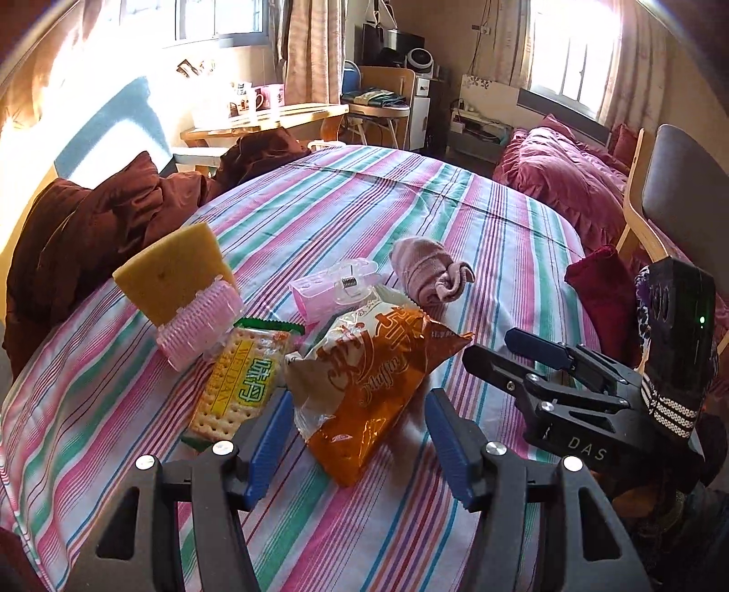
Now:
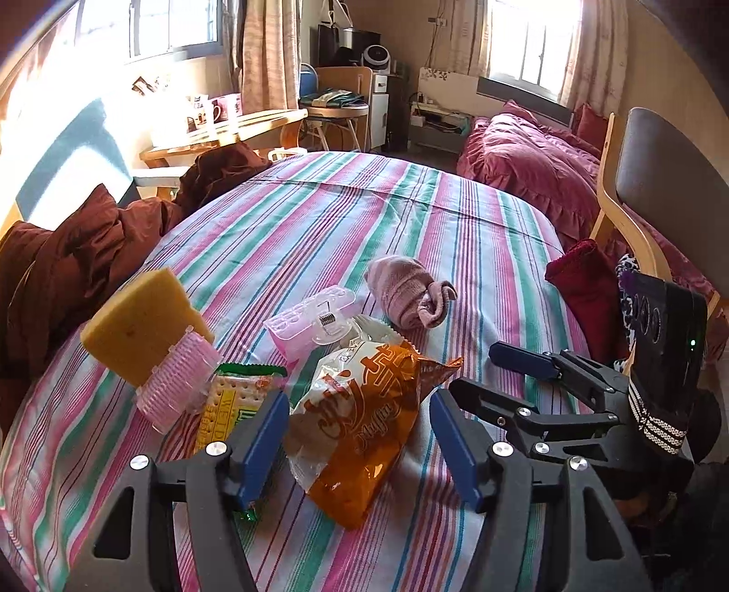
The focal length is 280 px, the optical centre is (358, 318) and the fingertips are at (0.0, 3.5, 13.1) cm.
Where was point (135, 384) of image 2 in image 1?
[158, 323]
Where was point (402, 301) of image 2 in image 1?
[421, 276]
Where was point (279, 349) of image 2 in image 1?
[301, 310]
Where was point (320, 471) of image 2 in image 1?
[322, 421]
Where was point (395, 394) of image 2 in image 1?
[404, 349]
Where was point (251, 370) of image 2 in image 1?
[271, 326]
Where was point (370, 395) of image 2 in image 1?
[381, 347]
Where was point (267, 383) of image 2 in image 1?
[285, 337]
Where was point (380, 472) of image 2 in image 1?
[381, 428]
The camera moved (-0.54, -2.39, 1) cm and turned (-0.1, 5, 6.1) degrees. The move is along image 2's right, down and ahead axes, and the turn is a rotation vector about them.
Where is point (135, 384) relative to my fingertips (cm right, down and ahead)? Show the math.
Same point in image 1: (158, 323)
Lens distortion: too large to triangulate
Estimated depth: about 13.6 cm
Right of the camera: about -14.5 cm
Down from the camera: about 4.3 cm
Offset = (right, down, depth) - fingertips = (-14.5, 4.3, 13.6) - (0.0, 3.5, 13.1) = (-14.5, 0.8, 0.5) cm
Is that point where the fingertips would close? no
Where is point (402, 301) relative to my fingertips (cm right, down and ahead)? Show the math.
Same point in image 1: (421, 276)
Lens distortion: small
Corrected for the turn = (421, 276) rotated by (0.1, -5, -6.1) degrees = (391, 271)
Disparity in y = 271 - 301 = -30 px
Pixels from centre = 271 - 318 = -47 px
Depth = (focal length * move down - pixels from centre * move ahead) / disparity = (280 * (-2.39) - (-47) * 1) / (-30) = (-669.2 - (-47)) / (-30) = -622.2 / (-30) = 20.7 cm
Right of the camera = (x - centre x) * depth / focal length = (402 - 358) * 20.7 / 280 = 3.3 cm
Down from the camera = (y - centre y) * depth / focal length = (301 - 318) * 20.7 / 280 = -1.3 cm
Offset = (right, down, depth) - fingertips = (3.3, -1.3, 20.7) - (0.0, 3.5, 13.1) = (3.3, -4.8, 7.6) cm
Is that point where the fingertips would close? no
